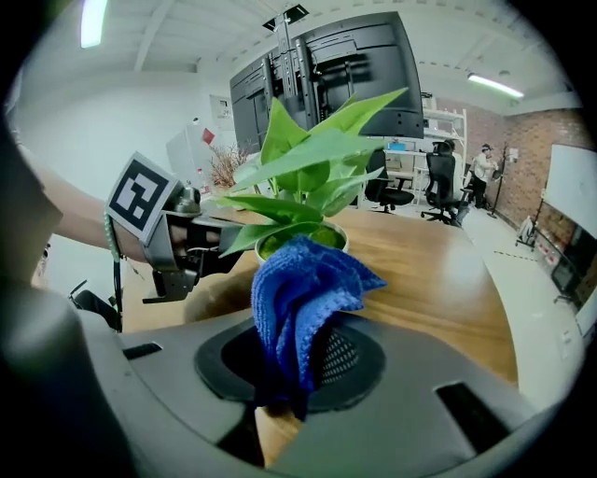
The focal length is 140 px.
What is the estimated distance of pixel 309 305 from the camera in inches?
3.05

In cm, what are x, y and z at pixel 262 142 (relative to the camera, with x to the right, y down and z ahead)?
(-21.8, -59.3, 77.3)

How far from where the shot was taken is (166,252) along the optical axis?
0.097 metres

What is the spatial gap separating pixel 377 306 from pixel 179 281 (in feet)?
0.740

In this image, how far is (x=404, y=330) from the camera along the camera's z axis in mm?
57

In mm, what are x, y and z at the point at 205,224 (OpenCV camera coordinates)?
(-91, -12, 125)

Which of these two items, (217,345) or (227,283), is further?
(227,283)

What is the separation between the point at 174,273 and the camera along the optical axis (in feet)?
0.380

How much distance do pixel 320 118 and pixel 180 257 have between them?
71.9cm

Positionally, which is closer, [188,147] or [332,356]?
[332,356]

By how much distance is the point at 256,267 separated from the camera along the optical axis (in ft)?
0.772

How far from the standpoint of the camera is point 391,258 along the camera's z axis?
21.1 cm

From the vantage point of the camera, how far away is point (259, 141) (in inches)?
30.79

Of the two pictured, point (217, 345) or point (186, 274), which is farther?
point (186, 274)

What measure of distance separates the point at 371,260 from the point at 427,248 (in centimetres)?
12.6

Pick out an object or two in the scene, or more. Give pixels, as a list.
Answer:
- bunched blue cloth [304, 295]

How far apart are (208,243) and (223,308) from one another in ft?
0.318

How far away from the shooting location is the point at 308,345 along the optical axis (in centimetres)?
6.8
